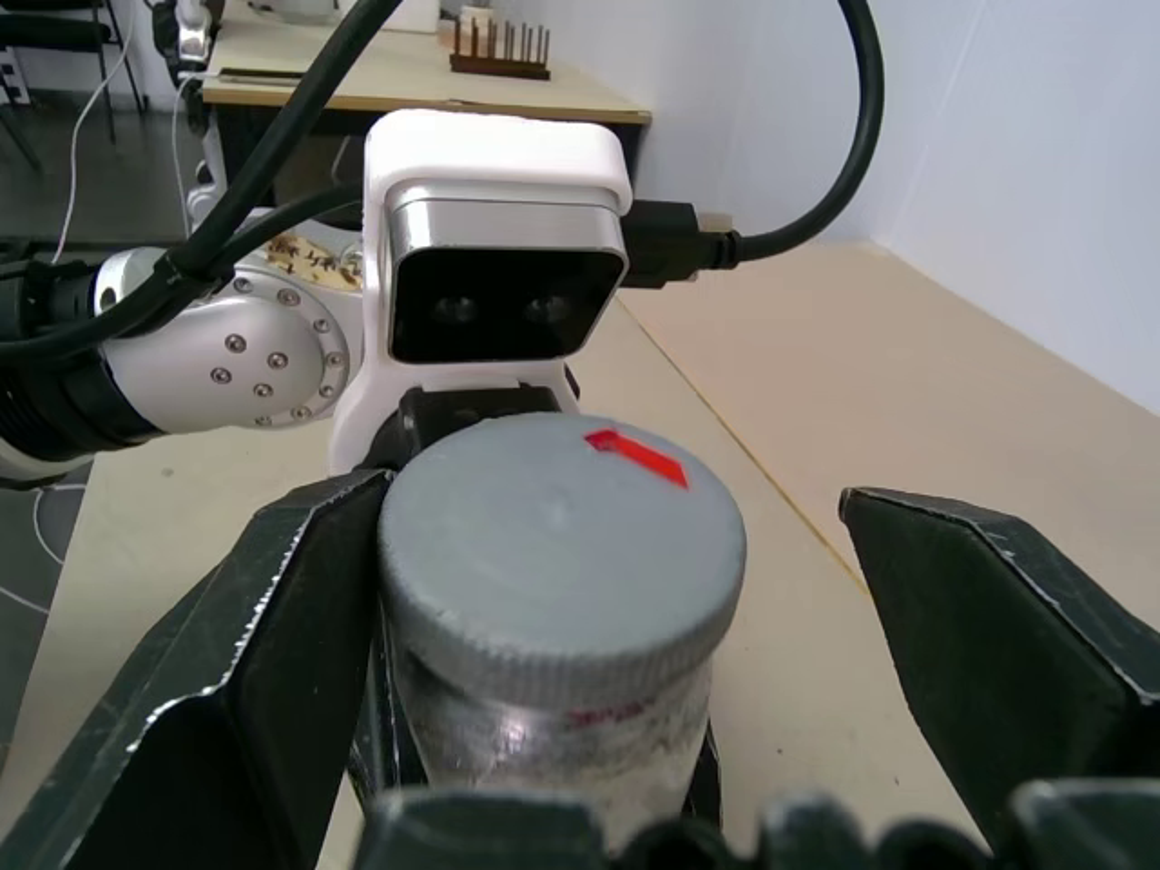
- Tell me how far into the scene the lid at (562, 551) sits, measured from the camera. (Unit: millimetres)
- Roughly 85 millimetres
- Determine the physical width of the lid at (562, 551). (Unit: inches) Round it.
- Roughly 2 inches
